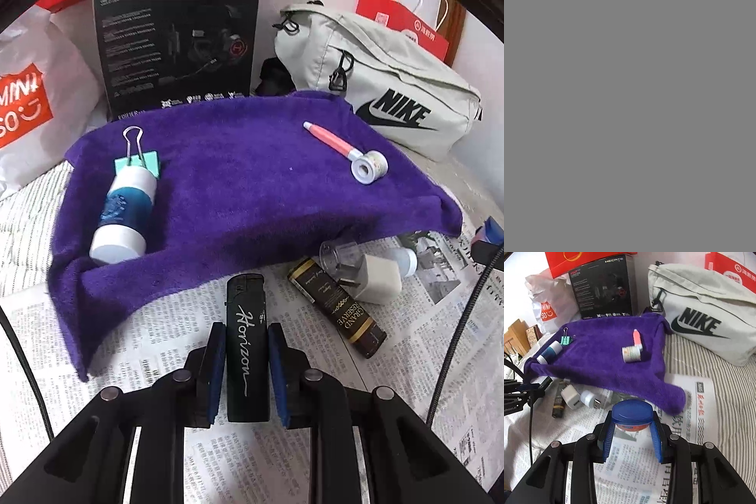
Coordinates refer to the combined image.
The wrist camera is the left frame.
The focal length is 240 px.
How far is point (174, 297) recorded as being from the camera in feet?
0.474

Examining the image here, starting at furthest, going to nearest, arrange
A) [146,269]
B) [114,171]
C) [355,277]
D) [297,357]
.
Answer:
[114,171]
[355,277]
[146,269]
[297,357]

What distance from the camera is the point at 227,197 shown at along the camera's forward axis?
19.1 centimetres

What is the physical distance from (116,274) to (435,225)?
0.280 meters

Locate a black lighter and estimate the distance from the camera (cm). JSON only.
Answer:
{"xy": [245, 349], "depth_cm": 11.0}

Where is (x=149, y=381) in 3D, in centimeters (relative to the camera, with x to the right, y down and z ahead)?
(-5.9, 7.4, 11.3)

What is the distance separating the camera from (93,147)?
0.192 meters

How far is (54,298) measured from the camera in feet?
0.291

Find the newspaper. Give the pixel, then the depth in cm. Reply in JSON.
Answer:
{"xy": [180, 333], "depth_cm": 13.2}

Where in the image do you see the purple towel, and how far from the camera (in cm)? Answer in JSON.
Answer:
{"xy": [242, 186], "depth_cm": 20.0}

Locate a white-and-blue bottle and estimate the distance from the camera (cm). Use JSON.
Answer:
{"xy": [123, 217], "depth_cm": 13.2}

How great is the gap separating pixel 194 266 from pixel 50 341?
0.400ft

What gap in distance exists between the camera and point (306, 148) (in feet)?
0.812

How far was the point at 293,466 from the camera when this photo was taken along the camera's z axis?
90 mm

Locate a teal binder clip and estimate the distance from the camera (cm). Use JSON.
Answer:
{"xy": [135, 160], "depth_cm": 18.9}

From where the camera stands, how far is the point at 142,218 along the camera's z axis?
0.144 m

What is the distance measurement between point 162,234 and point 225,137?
0.146 metres

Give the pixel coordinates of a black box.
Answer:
(176,54)

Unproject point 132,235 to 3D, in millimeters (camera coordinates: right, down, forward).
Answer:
(-71, -11, 131)

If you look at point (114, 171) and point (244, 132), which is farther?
point (244, 132)

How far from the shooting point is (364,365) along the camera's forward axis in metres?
0.127

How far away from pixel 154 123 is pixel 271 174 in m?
0.148

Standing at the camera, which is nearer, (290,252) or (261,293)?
(261,293)
